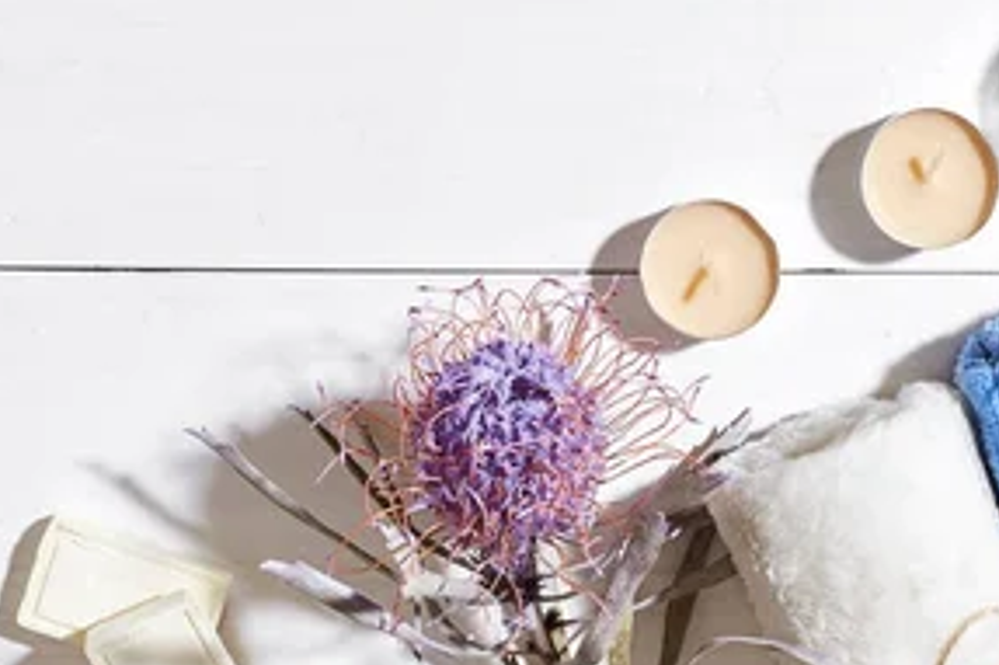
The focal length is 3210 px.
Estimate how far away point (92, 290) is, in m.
0.911
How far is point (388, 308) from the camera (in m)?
0.906
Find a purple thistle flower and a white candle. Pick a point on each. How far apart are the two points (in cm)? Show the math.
Purple thistle flower: pixel (516, 429), depth ≈ 82.1 cm
White candle: pixel (931, 179), depth ≈ 89.0 cm
Gap in the image plane ≈ 12.8 cm
Depth gap = 89.0 − 82.1 = 6.9 cm
Distance = √(gap in the image plane² + depth gap²) = √(12.8² + 6.9²) = 14.5 cm
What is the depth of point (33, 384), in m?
0.912
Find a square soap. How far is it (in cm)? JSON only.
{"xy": [109, 579], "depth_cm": 89.9}
